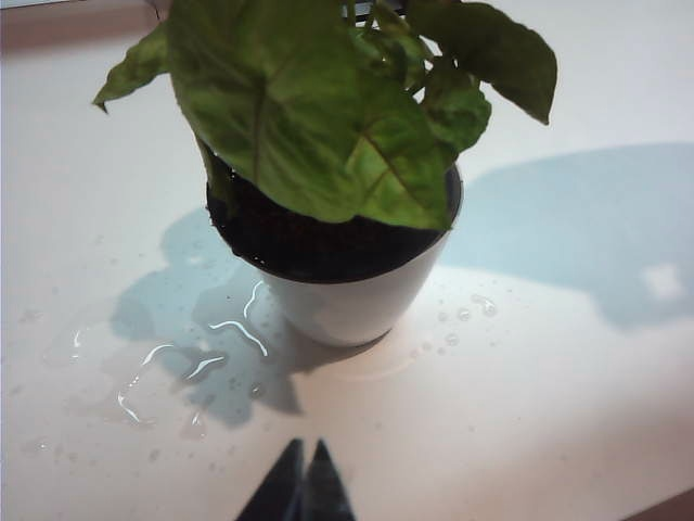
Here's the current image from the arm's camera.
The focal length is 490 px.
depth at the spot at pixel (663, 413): 0.33 metres.
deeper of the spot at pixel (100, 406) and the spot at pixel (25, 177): The spot at pixel (25, 177).
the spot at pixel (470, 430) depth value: 0.32 metres.
